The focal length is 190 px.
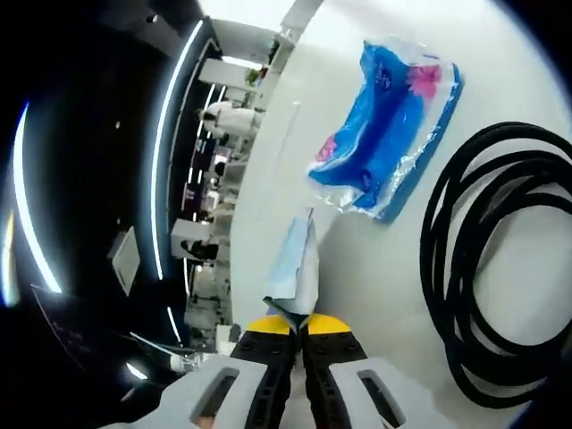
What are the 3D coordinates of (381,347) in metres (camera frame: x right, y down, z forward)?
(0.055, 0.081, 0.094)

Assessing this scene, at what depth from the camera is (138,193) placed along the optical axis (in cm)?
262.8

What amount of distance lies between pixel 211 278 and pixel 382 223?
492.7 centimetres

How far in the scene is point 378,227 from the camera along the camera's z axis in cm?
12.3

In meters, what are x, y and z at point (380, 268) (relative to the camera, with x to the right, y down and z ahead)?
(0.056, 0.030, 0.114)

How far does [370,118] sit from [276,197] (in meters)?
0.259

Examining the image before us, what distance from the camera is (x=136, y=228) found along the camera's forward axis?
2710 mm

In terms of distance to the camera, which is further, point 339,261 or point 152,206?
point 152,206

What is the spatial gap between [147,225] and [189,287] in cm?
208.7

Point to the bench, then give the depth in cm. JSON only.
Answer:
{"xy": [376, 259], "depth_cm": 11.9}

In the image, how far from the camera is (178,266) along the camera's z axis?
424.4 centimetres

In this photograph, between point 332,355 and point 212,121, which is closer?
point 332,355

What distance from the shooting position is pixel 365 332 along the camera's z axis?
0.110 m

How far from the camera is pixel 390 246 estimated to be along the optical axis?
110 millimetres

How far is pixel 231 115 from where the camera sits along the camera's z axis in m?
2.173

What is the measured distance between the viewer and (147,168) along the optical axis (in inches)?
110.13

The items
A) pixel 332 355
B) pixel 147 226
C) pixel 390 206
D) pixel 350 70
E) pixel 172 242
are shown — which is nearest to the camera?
pixel 332 355

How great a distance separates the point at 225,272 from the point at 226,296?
848 millimetres
